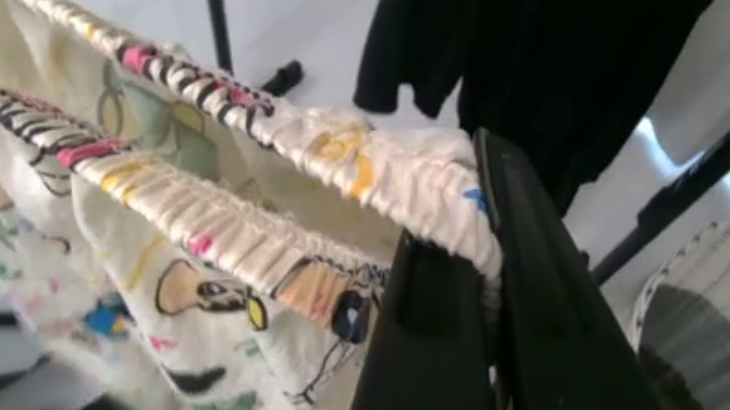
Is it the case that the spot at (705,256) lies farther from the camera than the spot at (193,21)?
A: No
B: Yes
A
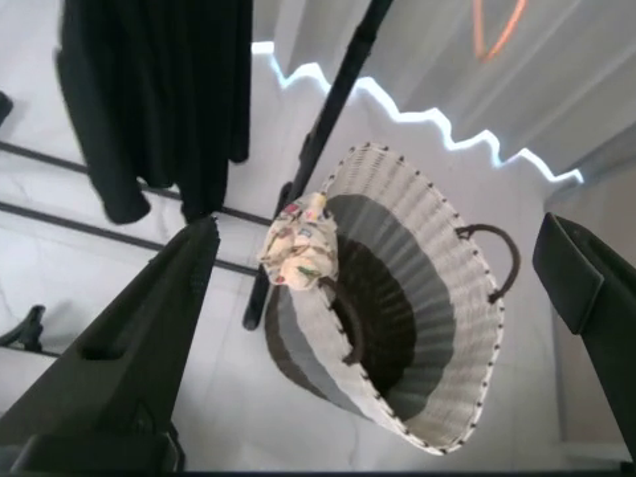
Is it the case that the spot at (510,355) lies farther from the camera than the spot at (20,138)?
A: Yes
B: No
A
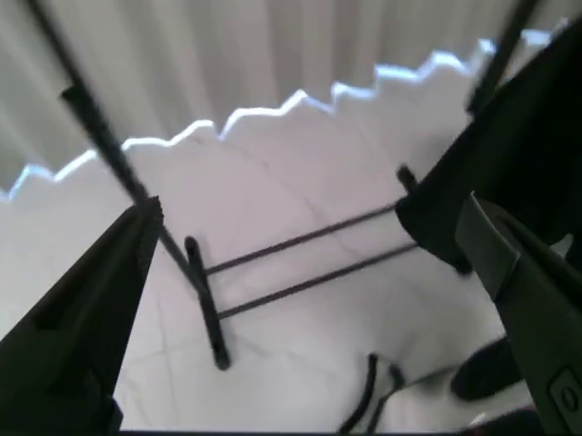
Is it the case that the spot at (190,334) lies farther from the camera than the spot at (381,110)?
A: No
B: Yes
A
